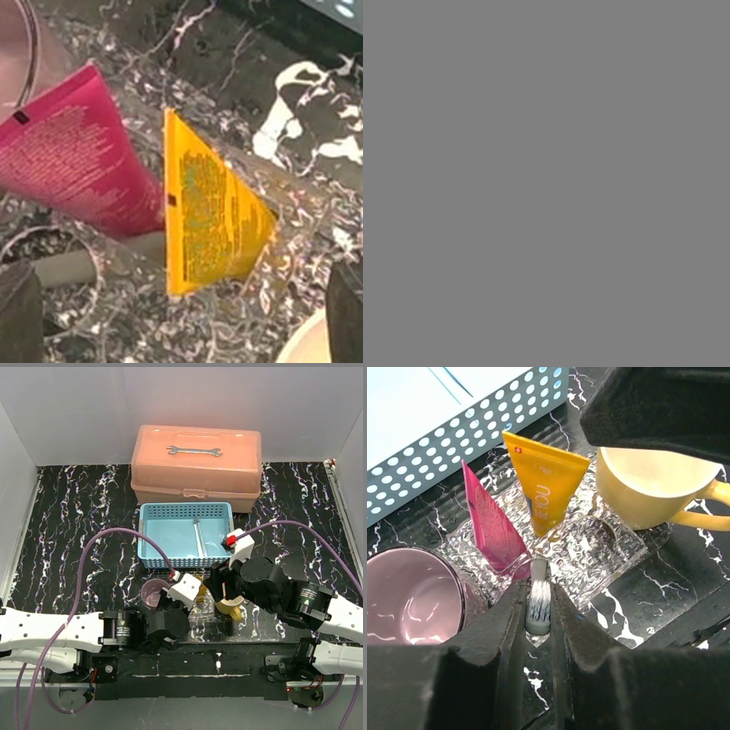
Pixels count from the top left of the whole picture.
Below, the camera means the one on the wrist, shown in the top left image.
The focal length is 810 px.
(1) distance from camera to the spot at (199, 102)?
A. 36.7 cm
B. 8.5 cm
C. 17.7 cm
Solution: A. 36.7 cm
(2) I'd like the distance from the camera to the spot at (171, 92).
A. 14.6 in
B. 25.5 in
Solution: A. 14.6 in
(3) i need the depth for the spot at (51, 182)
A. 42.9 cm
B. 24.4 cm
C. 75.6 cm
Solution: B. 24.4 cm
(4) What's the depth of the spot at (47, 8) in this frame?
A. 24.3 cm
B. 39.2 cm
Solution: B. 39.2 cm
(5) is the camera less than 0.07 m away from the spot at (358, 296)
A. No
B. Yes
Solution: A. No
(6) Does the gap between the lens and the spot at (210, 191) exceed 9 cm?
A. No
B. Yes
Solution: B. Yes
